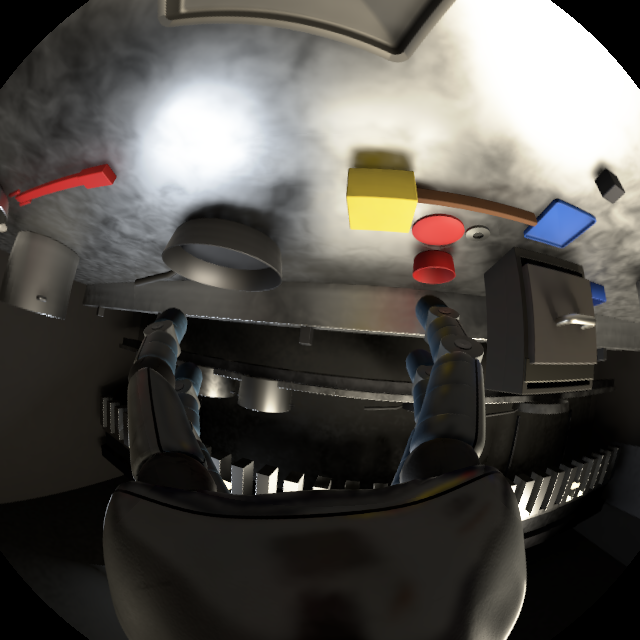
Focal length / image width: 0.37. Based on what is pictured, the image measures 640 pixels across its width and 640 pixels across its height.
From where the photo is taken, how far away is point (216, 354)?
2.226 metres

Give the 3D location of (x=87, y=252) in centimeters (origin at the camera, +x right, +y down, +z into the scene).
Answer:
(-79.6, -23.1, 51.1)

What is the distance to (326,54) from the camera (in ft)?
0.340

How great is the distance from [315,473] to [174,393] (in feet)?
7.329

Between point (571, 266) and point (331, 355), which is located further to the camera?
point (331, 355)

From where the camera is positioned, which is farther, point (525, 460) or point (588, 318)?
point (525, 460)

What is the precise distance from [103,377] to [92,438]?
30.91 inches

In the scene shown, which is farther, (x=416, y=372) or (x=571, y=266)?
(x=571, y=266)

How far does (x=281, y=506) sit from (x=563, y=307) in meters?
0.497

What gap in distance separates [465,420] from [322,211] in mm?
358

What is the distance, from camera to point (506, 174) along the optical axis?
0.183 meters

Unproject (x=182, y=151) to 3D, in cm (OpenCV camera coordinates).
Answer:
(-17.4, -21.4, 21.2)

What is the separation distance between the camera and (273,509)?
0.027 m

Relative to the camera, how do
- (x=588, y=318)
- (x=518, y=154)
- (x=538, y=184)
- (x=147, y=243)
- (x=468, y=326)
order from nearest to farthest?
(x=518, y=154), (x=538, y=184), (x=588, y=318), (x=147, y=243), (x=468, y=326)

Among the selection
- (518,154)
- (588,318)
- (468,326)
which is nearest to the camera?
(518,154)

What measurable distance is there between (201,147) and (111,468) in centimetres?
365.4

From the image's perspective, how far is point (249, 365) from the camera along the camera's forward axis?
1.501m

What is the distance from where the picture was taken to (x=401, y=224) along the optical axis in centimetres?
27.1

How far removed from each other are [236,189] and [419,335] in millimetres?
556

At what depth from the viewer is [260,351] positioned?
2.147 m

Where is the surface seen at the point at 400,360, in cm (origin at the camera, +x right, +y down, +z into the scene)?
(68.1, 34.2, 191.2)

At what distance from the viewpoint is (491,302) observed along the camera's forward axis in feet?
1.353

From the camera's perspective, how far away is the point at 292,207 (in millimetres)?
341
